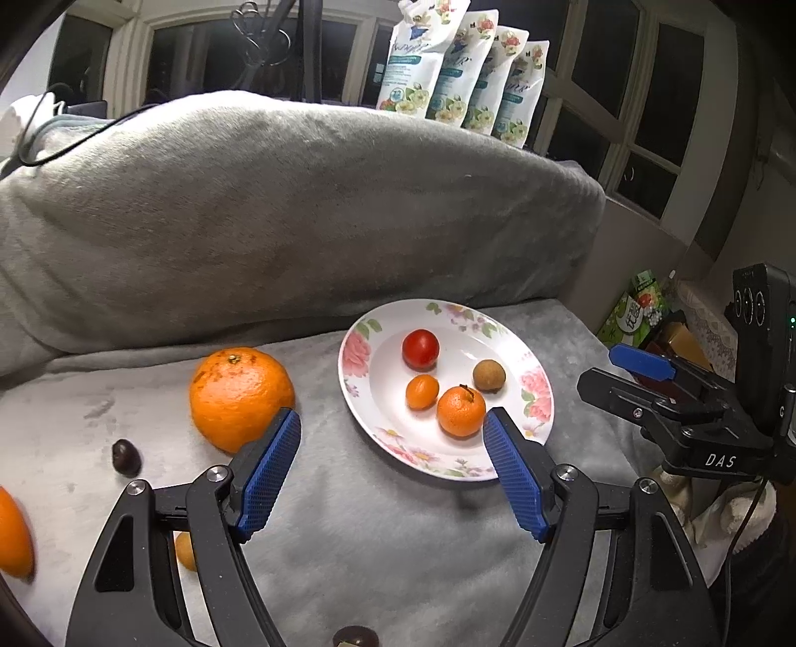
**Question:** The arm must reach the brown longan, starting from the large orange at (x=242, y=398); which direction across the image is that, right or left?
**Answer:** right

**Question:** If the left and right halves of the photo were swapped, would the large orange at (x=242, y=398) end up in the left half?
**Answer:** no

